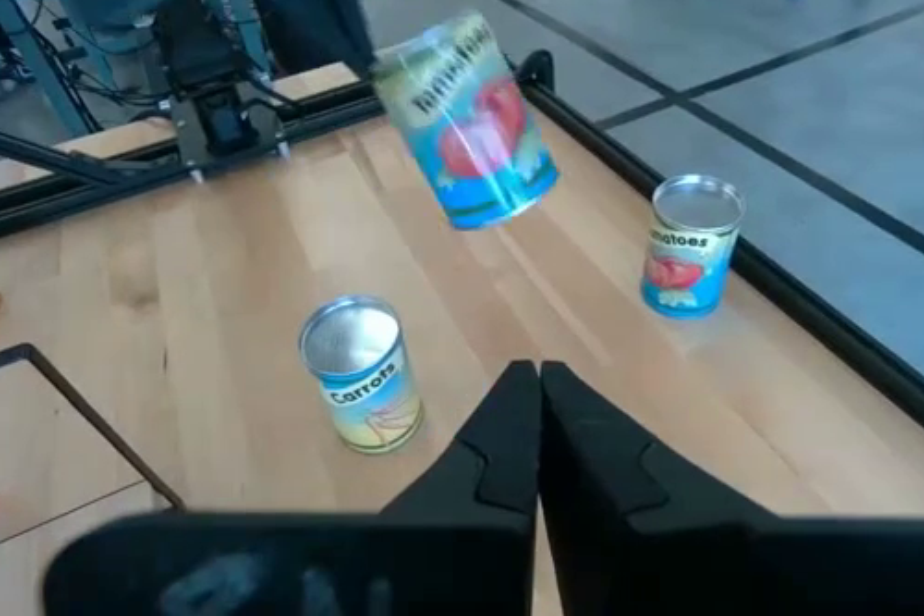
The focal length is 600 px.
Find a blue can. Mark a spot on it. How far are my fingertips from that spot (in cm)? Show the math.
Where the fingertips would meet: at (541, 385), depth: about 10.9 cm
Blue can: at (697, 202), depth: about 45.9 cm
Forward = object depth - fingertip depth = 45.9 - 10.9 = 35.0 cm
Right of the fingertips: about 15.4 cm
Down from the fingertips: about -8.0 cm
Straight-line distance = sqrt(forward^2 + right^2 + down^2) = sqrt(35.0^2 + 15.4^2 + (-8.0)^2) = 39.1 cm
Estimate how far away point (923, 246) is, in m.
1.695
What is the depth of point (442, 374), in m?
0.484
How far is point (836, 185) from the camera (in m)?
1.924
